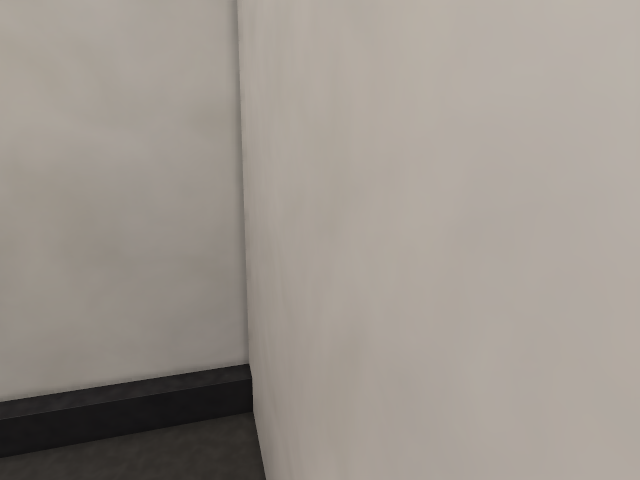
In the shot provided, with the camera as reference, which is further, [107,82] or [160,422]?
[160,422]

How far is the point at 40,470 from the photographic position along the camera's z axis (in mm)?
1518

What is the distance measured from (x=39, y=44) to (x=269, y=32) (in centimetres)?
74.9

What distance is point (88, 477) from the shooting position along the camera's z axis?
1.502 m

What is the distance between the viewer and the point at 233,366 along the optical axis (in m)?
1.776

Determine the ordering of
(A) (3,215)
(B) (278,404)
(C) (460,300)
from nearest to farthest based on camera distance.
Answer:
(C) (460,300)
(B) (278,404)
(A) (3,215)

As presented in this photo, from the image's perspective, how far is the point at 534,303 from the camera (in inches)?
8.55

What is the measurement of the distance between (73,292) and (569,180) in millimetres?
1601

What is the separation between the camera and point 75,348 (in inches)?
61.21

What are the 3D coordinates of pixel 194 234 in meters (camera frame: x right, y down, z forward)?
(-0.434, -0.019, 1.501)

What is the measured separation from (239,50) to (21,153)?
698 mm

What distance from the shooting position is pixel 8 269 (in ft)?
4.521

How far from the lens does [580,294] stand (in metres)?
0.190

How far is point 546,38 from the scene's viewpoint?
0.646ft

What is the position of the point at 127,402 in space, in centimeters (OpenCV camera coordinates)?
(-71.2, 60.1, 160.4)

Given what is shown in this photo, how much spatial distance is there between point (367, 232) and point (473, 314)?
17.3 centimetres

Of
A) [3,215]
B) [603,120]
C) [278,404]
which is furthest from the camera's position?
[3,215]

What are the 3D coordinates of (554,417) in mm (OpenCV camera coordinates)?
(114, 86, 210)

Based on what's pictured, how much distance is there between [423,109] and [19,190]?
4.542 feet

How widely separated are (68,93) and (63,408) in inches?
42.57

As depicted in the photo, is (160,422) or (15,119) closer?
(15,119)

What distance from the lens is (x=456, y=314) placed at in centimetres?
28.5

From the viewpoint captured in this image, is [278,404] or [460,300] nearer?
[460,300]
